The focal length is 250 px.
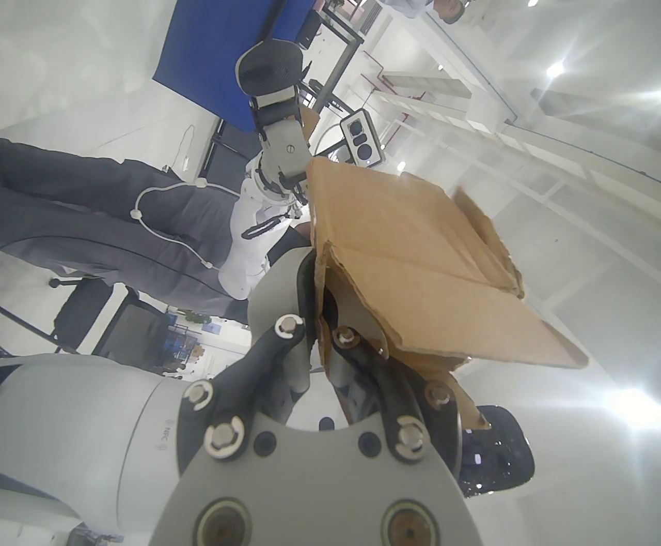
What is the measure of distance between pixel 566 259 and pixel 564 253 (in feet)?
0.362

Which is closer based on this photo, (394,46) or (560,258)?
(560,258)

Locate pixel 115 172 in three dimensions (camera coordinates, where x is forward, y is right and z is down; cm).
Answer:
(74.7, -64.7, -31.6)

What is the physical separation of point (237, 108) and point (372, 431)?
63.4cm

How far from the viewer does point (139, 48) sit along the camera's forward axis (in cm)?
33.4

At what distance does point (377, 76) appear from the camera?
20.830 feet

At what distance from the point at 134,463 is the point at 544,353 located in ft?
1.423

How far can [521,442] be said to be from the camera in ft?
1.471

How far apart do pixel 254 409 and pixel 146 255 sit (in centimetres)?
81.0

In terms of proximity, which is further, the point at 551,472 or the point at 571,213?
the point at 571,213

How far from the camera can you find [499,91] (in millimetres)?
4219

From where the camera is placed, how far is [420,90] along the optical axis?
6.150 meters

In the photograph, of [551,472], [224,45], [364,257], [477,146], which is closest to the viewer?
[364,257]

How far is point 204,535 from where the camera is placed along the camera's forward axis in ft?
0.147

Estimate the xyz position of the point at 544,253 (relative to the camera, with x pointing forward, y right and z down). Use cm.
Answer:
(384.0, 362.1, -31.8)

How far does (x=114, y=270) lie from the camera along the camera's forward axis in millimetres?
688

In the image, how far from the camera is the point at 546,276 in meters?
3.720

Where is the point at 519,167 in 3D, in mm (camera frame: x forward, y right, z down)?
(4462, 3741, -1973)

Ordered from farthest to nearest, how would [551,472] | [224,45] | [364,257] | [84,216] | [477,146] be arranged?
[477,146]
[551,472]
[84,216]
[224,45]
[364,257]

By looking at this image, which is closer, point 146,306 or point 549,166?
point 146,306

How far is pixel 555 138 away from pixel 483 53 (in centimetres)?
194.2

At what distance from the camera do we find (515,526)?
3.015 metres

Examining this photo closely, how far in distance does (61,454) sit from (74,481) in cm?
3.7
